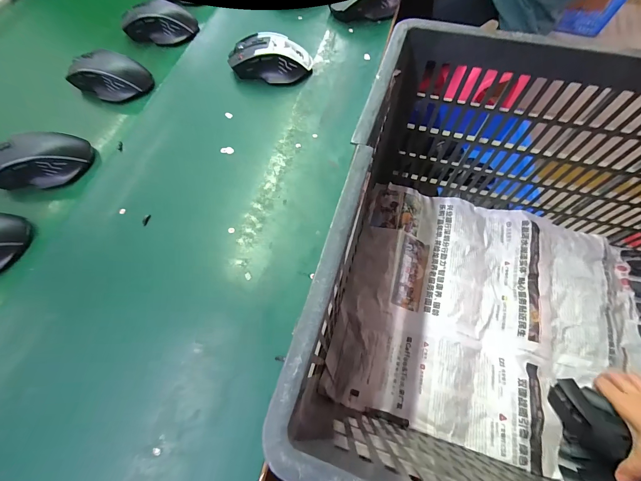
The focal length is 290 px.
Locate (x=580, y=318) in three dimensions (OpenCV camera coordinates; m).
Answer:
(0.454, 0.137, 0.499)

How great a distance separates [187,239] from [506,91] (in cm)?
55.0

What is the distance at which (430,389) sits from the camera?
0.465 m

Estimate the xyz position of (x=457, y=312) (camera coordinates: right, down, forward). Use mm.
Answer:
(244, 128, 507)

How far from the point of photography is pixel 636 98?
0.342 metres

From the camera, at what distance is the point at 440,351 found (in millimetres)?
486

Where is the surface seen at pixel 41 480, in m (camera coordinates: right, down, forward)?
(-0.290, 0.249, 0.298)

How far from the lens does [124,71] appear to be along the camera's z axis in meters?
0.393

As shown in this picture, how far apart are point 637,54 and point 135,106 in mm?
635

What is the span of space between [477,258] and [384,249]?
177mm

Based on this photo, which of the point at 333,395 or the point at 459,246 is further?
the point at 459,246

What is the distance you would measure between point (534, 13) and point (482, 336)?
31.72 inches

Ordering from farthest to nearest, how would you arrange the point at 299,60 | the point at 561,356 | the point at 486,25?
1. the point at 561,356
2. the point at 299,60
3. the point at 486,25

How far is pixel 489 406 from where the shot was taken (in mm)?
460

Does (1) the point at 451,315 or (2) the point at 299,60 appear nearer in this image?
(2) the point at 299,60

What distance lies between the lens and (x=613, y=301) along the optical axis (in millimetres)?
513

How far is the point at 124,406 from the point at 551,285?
0.742 m

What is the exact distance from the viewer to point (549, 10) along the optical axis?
2.340ft

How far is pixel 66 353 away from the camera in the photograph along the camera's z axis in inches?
13.67

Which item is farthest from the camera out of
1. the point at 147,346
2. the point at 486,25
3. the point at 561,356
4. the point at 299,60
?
the point at 561,356

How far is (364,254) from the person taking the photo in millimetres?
576

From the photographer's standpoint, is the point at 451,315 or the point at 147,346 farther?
the point at 451,315

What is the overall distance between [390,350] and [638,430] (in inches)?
12.41
